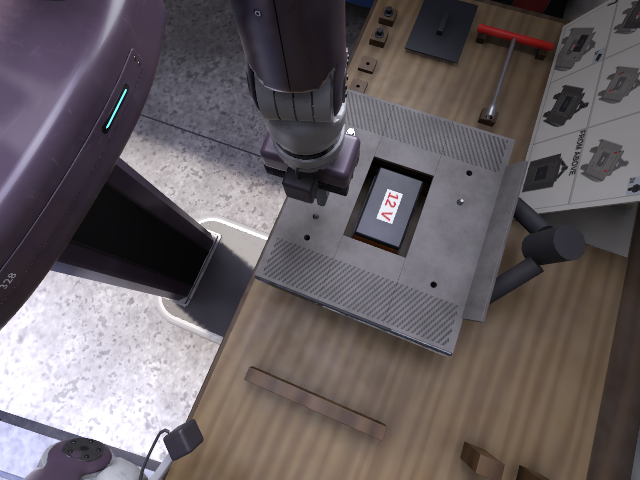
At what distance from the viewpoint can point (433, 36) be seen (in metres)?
0.708

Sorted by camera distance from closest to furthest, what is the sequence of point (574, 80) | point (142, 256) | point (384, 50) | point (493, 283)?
point (493, 283) → point (574, 80) → point (384, 50) → point (142, 256)

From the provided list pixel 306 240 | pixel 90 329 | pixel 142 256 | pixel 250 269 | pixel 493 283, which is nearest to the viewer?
pixel 493 283

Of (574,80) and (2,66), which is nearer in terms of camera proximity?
(2,66)

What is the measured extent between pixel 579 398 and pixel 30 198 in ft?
2.335

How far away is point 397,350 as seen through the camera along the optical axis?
0.566 m

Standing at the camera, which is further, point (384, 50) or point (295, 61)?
point (384, 50)

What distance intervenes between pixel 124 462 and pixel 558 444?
1.865 feet

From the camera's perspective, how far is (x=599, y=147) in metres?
0.524

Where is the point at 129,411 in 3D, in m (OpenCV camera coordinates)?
(-0.709, 0.639, 1.344)

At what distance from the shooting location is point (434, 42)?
70.4cm

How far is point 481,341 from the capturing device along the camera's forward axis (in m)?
0.564

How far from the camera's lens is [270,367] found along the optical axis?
568 millimetres

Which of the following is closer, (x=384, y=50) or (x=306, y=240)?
(x=306, y=240)

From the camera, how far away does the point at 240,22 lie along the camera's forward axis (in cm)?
19.9

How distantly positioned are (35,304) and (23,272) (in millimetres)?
1509

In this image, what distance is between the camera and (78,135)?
0.293 metres

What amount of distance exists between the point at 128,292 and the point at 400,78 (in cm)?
131.6

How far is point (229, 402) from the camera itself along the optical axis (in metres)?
0.557

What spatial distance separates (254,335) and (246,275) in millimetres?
643

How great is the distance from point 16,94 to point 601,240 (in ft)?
2.543

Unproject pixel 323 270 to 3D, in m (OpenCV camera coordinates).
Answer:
(0.005, 0.043, 0.512)

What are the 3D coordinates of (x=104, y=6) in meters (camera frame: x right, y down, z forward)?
(-0.181, -0.196, 0.303)
